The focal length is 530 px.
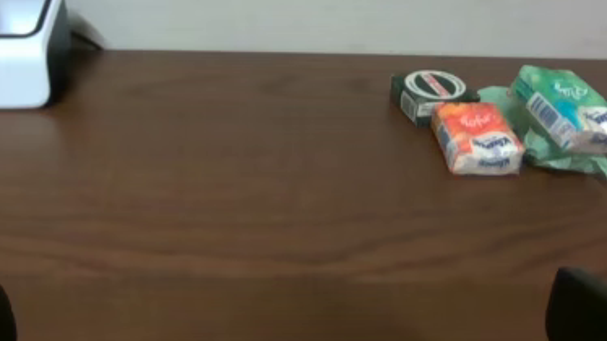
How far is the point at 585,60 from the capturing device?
0.641 metres

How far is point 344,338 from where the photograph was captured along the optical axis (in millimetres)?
297

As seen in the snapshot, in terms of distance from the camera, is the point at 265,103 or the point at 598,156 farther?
the point at 265,103

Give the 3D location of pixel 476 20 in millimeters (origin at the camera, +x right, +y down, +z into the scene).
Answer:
(199, -174, 610)

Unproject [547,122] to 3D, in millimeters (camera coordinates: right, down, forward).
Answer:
(181, -36, 402)

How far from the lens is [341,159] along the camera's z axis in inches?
17.24

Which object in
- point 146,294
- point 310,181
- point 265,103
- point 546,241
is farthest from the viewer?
point 265,103

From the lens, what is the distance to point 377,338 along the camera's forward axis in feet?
0.978

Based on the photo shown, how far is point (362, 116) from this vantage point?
0.500 metres

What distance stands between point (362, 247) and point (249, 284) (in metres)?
0.081

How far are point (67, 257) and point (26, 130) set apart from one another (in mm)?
176

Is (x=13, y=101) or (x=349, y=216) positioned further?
(x=13, y=101)

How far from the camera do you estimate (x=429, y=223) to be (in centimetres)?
37.9

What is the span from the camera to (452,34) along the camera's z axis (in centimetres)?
61.9

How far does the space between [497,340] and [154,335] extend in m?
0.187

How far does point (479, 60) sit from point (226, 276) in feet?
1.425

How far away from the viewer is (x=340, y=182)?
1.353 ft

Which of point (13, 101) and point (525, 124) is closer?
point (525, 124)

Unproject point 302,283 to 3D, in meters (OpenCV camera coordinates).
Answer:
(-0.001, 0.068, 0.326)

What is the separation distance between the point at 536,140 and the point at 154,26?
1.366ft

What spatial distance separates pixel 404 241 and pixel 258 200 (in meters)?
0.107

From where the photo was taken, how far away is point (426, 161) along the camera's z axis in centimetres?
44.2

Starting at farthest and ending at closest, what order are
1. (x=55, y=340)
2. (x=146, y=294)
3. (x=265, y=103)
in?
(x=265, y=103) → (x=146, y=294) → (x=55, y=340)
